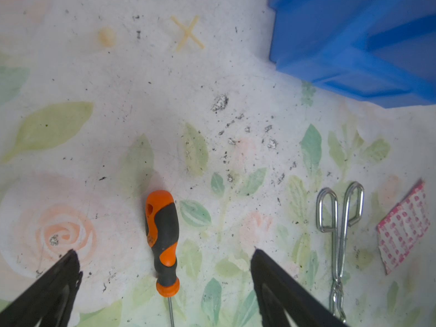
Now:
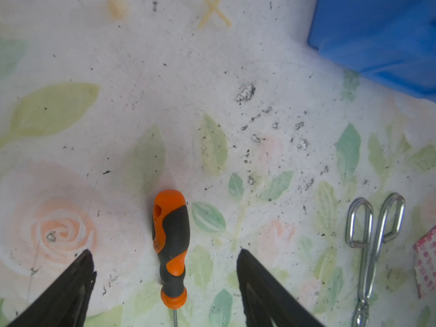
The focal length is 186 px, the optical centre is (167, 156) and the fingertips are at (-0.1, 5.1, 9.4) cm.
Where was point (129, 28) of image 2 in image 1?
[117, 53]
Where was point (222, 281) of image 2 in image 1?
[211, 271]
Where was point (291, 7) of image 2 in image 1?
[253, 30]
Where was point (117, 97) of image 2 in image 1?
[109, 112]
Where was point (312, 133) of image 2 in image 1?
[279, 134]
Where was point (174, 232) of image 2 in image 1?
[165, 226]
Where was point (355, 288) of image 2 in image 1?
[329, 269]
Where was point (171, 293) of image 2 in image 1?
[165, 283]
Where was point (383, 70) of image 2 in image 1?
[329, 80]
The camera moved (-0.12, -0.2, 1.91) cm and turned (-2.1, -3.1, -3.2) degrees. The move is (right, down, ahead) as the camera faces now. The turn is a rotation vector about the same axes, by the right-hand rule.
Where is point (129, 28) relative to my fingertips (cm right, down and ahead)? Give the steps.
In image 1: (117, 53)
Lens distortion: small
Without the rotation = (117, 53) rotated by (2.1, 3.1, 3.2) degrees = (133, 43)
Parallax in y = 43 - 28 = 15 px
Pixels from centre = 43 - 156 = -113 px
Depth = (focal length * move down - pixels from centre * move ahead) / parallax = (186 * (-0.2) - (-113) * 1.91) / 15 = (-37.2 - (-215.83)) / 15 = 178.63 / 15 = 11.9 cm
Right of the camera ≈ -2.4 cm
Down from the camera ≈ -7.7 cm
Offset = (right, down, depth) - fingertips = (-2.4, -7.7, 11.9) - (-0.1, 5.1, 9.4) = (-2.3, -12.8, 2.5) cm
Between the fingers? no
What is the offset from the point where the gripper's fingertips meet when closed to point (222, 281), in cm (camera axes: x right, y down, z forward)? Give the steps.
In image 1: (211, 271)
Lens distortion: small
Without the rotation = (211, 271) rotated by (2.1, 3.1, 3.2) degrees = (214, 266)
Parallax in y = 266 - 281 = -15 px
Pixels from centre = 266 - 156 = 110 px
Depth = (focal length * move down - pixels from centre * move ahead) / parallax = (186 * (-0.2) - 110 * 1.91) / (-15) = (-37.2 - 210.1) / (-15) = -247.3 / (-15) = 16.5 cm
Right of the camera ≈ 4.9 cm
Down from the camera ≈ 10.3 cm
Offset = (right, down, depth) - fingertips = (4.9, 10.3, 16.5) - (-0.1, 5.1, 9.4) = (5.0, 5.2, 7.1) cm
Between the fingers? no
